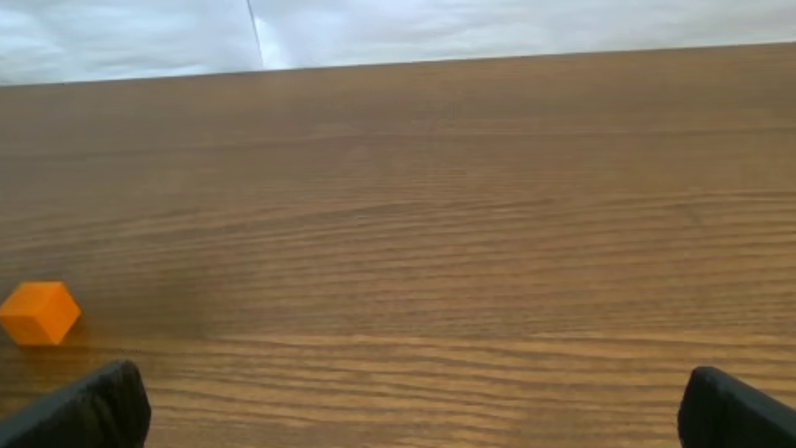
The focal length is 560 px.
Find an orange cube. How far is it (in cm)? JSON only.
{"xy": [36, 313], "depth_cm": 30.8}
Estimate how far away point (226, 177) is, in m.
0.45
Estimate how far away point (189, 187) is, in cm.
44.3
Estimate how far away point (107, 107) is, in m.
0.58
